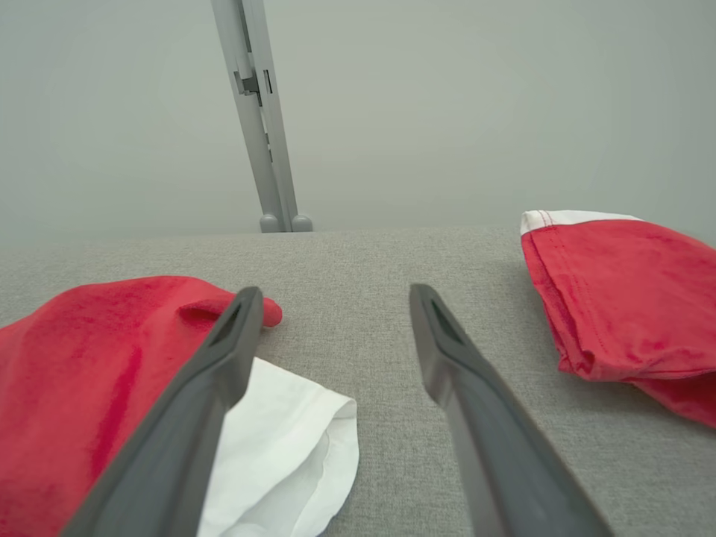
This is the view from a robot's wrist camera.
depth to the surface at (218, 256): 39.1 cm
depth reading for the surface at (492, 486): 6.3 cm
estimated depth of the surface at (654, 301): 23.4 cm
